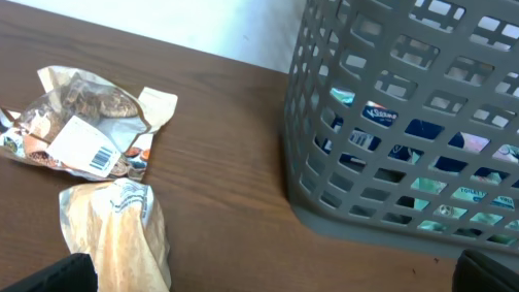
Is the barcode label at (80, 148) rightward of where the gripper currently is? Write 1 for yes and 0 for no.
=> 0
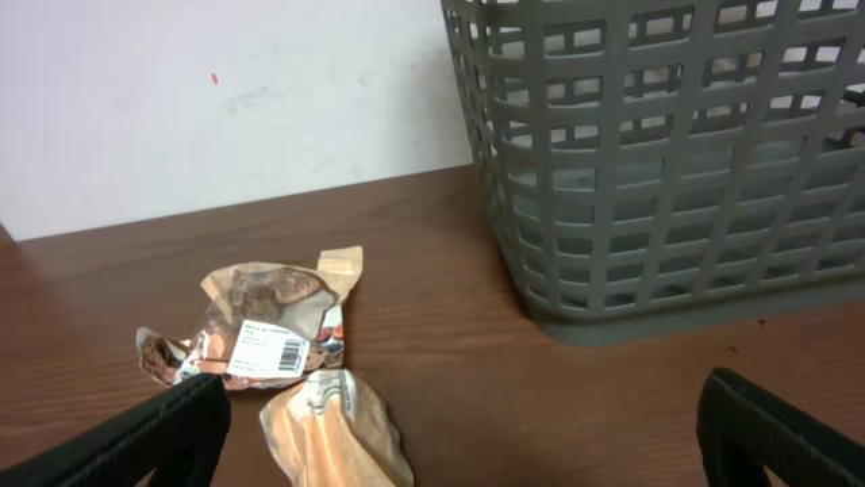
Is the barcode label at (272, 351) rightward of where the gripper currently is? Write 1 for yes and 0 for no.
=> 0
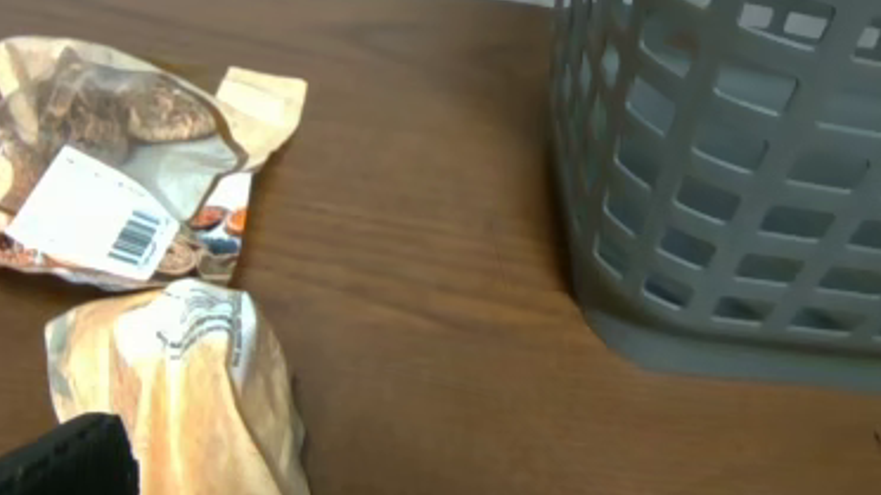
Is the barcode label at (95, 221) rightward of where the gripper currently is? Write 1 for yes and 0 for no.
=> 0
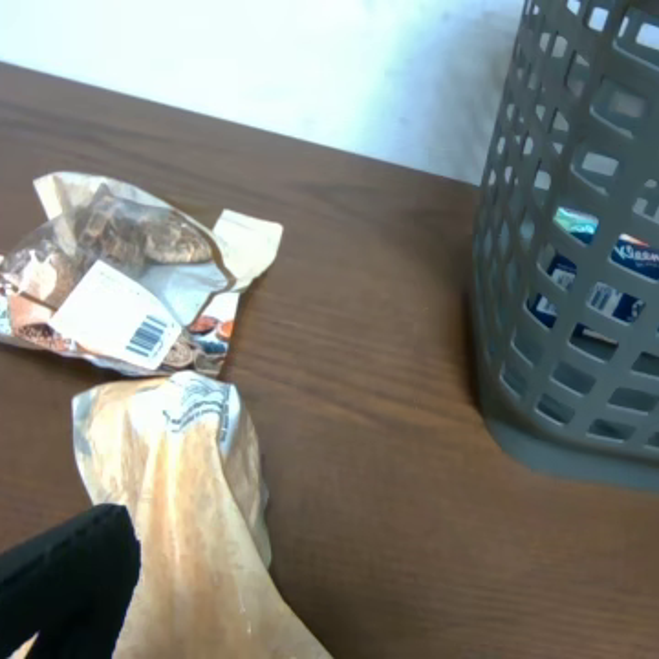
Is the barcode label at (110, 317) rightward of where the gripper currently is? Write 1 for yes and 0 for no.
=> 0
